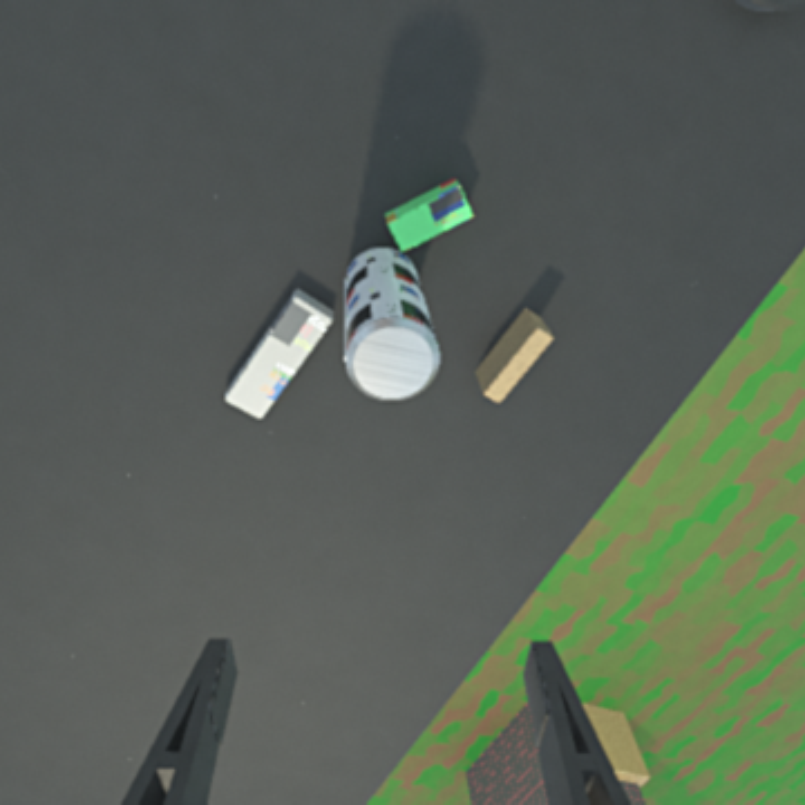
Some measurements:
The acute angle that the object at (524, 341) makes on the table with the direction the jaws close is 58 degrees.
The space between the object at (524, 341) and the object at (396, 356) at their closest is 80 mm.
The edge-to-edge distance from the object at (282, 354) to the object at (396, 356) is 17 mm.
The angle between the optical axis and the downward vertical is 31 degrees.
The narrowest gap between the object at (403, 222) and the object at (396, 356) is 5 mm.
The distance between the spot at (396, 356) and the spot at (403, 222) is 120 mm.
